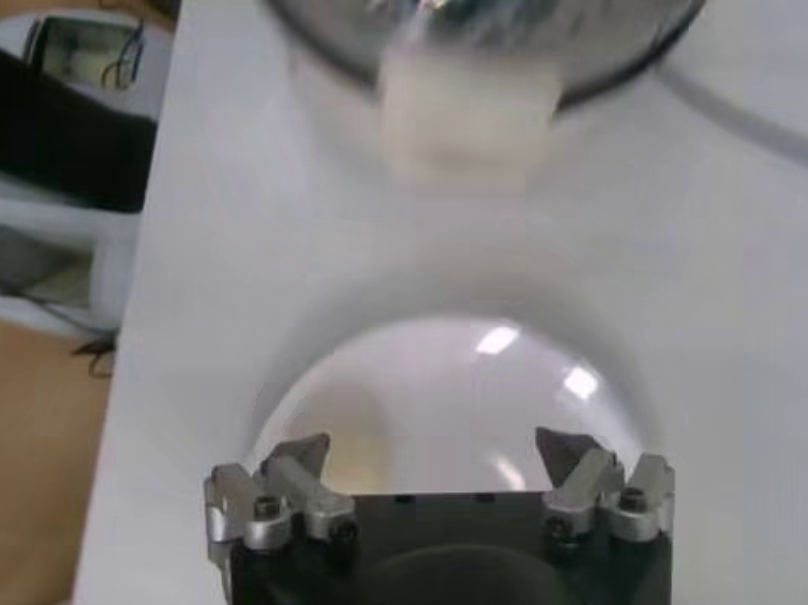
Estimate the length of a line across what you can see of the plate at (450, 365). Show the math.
Physical span: about 26.0 cm
Edge pixels: (279, 407), (618, 401)
Apparent span = sqrt((618 - 279)^2 + (407 - 401)^2) = 339 px
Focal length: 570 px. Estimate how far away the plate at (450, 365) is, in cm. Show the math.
Depth = focal length * physical span / apparent span = 570 * 26.0 / 339 = 43.7 cm
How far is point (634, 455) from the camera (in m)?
0.439
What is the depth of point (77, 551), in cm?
120.9
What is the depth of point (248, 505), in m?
0.154
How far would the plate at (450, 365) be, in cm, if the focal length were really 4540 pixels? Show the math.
Depth = focal length * physical span / apparent span = 4540 * 26.0 / 339 = 348.2 cm
